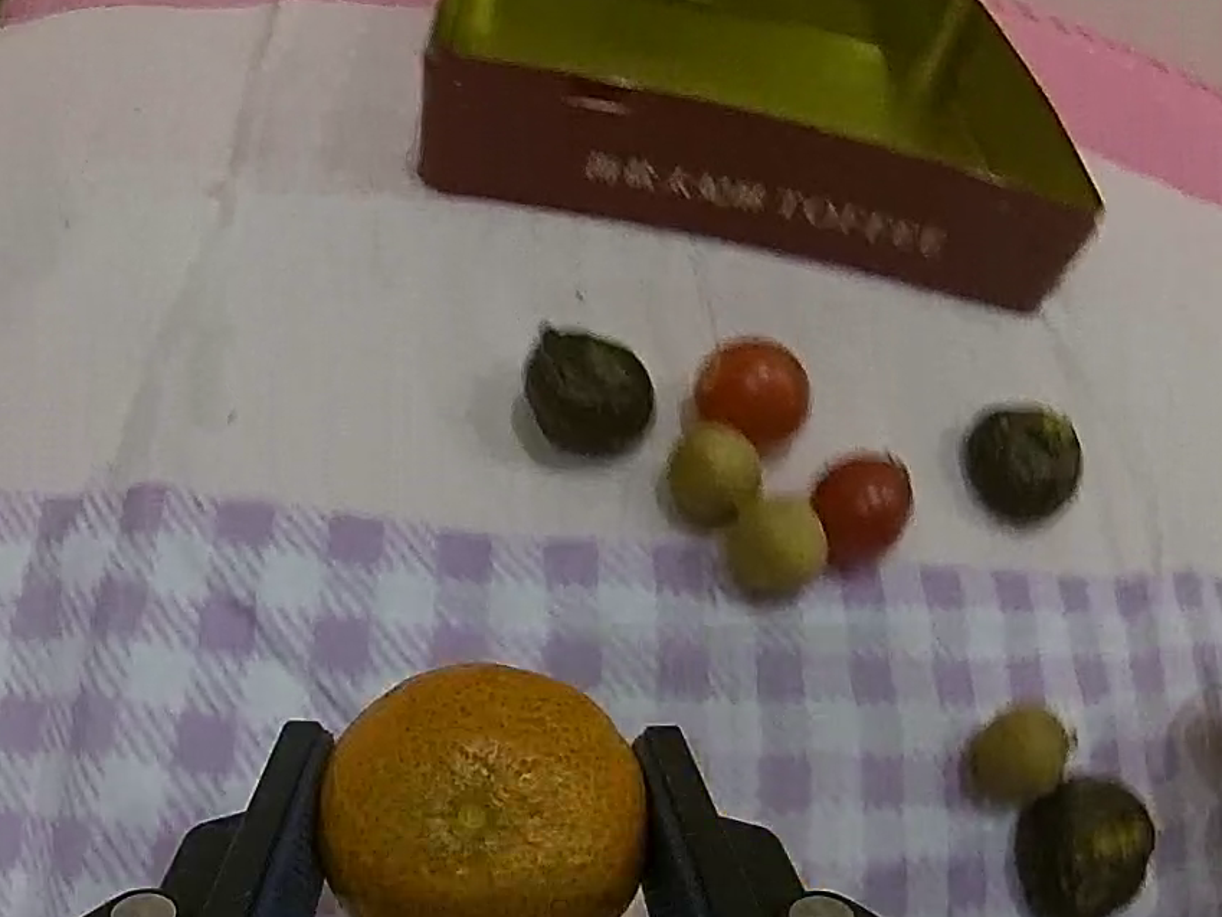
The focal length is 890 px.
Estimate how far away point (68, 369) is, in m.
0.219
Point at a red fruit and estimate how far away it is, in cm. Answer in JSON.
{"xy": [861, 498], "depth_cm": 19.6}
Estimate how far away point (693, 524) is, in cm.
21.3
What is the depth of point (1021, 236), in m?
0.238
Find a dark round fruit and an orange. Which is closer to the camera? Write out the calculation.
Dark round fruit: pixel (589, 395), depth ≈ 20.4 cm
Orange: pixel (485, 811), depth ≈ 9.3 cm
Depths: 9.3 < 20.4
Closer: orange
